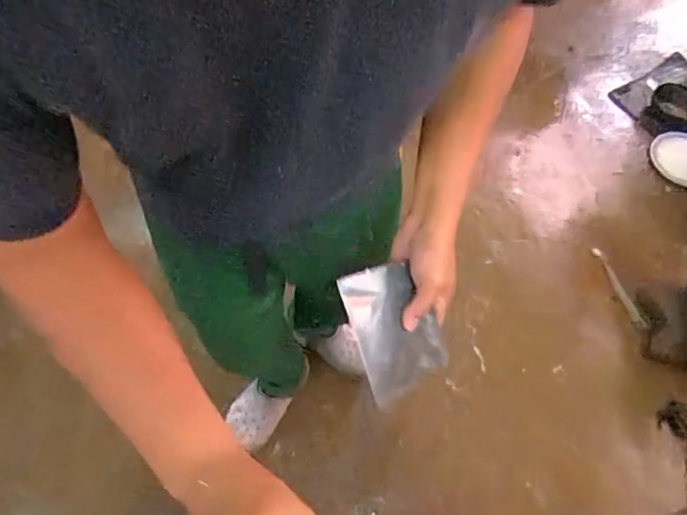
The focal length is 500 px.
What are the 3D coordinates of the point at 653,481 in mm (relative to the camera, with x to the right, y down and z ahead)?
(860, 622, 1379)

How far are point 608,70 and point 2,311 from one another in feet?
8.33

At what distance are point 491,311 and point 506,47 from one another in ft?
4.13

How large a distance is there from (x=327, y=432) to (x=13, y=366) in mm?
1005

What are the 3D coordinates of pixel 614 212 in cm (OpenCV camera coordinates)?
(100.1, -16.5, 183.6)

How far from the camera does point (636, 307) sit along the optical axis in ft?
5.28

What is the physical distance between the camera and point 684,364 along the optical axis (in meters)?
1.37

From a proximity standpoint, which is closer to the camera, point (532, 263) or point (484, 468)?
point (484, 468)

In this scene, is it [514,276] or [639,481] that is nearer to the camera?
[639,481]

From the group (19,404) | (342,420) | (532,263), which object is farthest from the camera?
(532,263)

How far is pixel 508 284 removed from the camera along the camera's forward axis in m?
1.69

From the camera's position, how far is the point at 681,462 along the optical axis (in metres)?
1.39

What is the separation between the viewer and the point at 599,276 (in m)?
1.71

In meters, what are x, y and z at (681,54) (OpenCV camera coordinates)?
(1.575, -0.947, 2.320)

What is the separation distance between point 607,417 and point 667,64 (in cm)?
172.6

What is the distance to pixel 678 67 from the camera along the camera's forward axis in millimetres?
2271

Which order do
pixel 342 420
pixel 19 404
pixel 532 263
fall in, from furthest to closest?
pixel 532 263, pixel 19 404, pixel 342 420

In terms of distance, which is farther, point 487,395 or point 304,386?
point 487,395

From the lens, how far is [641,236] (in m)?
1.77

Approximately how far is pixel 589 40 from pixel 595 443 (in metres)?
1.77

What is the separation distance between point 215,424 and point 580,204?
5.869ft

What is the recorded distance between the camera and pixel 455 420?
145.9 centimetres

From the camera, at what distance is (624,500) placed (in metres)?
1.35
